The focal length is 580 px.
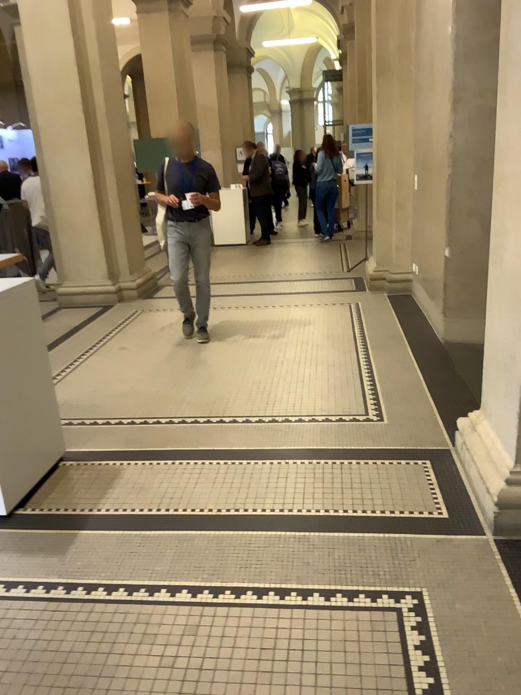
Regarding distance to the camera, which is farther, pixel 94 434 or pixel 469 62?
pixel 469 62

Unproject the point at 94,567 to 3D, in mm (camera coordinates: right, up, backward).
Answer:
(-655, -872, -2277)

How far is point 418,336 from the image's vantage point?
4777 millimetres

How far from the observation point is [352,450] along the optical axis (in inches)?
120

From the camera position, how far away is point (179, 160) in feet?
15.5

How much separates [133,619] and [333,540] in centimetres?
83

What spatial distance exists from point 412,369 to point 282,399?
1014 millimetres

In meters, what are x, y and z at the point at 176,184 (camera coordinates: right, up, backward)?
(-0.70, 1.31, -4.73)

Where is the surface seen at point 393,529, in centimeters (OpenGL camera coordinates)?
(55, -76, -239)

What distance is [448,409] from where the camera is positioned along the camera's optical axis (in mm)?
3479

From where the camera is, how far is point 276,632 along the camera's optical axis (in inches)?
74.9

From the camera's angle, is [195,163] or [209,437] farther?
[195,163]

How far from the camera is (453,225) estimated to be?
14.4ft

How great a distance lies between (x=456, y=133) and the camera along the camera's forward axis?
4.20 meters

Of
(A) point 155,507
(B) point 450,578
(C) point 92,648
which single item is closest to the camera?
(C) point 92,648

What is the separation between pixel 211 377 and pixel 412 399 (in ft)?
4.65

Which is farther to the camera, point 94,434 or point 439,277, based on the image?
point 439,277

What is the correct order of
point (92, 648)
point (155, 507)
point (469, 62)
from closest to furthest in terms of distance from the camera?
point (92, 648), point (155, 507), point (469, 62)

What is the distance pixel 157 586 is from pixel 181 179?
135 inches

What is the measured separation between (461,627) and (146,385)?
274 centimetres

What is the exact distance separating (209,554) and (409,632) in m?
0.82

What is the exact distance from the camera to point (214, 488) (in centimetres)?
278

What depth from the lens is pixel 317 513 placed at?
100.0 inches
